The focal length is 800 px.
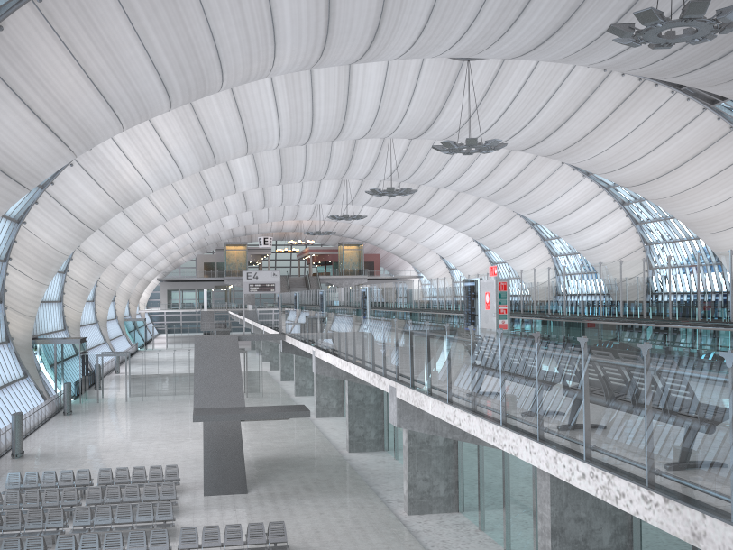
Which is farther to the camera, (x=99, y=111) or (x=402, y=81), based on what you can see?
(x=402, y=81)

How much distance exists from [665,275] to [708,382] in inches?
480

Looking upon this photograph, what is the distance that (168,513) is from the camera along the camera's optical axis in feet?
72.1

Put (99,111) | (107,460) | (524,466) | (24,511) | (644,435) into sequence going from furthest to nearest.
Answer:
1. (107,460)
2. (99,111)
3. (24,511)
4. (524,466)
5. (644,435)

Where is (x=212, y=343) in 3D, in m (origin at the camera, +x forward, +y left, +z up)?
(30.45, 5.90, -2.64)

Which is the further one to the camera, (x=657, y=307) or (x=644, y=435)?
(x=657, y=307)

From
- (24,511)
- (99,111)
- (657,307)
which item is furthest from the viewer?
(99,111)

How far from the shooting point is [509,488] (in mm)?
20109

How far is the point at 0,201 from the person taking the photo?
2845cm

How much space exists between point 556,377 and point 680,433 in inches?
76.1

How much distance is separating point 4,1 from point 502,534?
19832mm

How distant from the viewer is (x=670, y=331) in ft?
45.4

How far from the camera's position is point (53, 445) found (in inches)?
1387

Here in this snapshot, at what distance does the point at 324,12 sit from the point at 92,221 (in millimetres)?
23678

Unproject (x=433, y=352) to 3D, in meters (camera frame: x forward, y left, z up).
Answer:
(11.27, -0.94, -1.10)

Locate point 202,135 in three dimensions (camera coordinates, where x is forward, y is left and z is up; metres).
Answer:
(44.51, 9.14, 7.75)

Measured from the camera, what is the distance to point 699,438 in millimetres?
5249

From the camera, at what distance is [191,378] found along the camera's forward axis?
168 feet

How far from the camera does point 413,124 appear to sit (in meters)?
49.7

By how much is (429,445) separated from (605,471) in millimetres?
17821

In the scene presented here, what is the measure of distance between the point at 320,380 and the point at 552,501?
3000cm

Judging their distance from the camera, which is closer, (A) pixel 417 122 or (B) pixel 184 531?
(B) pixel 184 531

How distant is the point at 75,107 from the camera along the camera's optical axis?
88.4 feet
